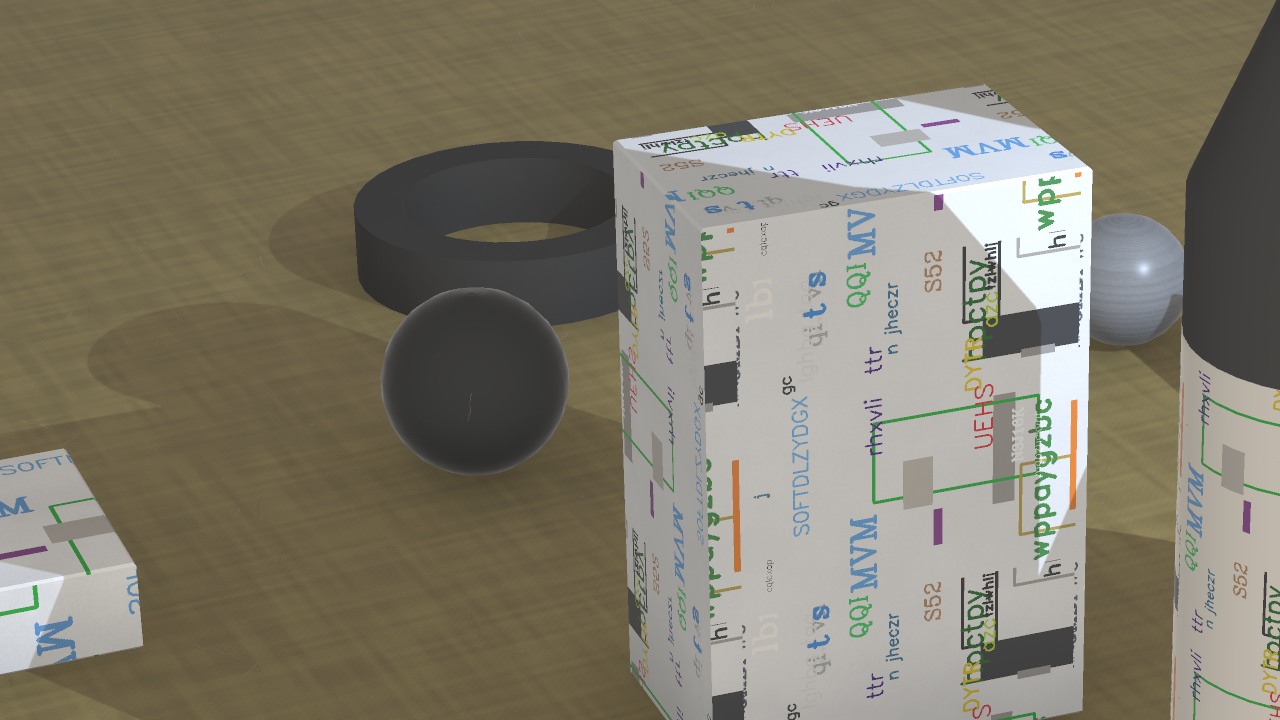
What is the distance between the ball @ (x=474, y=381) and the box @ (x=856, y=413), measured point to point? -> ~199 millimetres.
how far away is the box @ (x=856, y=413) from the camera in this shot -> ~1030 millimetres.
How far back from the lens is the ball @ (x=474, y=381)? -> ~1199 millimetres.
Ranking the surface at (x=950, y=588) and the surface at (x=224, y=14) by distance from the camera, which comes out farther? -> The surface at (x=224, y=14).
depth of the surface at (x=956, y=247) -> ~1021 millimetres.
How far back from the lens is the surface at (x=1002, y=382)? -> ~1041 millimetres.
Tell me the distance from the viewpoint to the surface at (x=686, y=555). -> ~1050 millimetres.
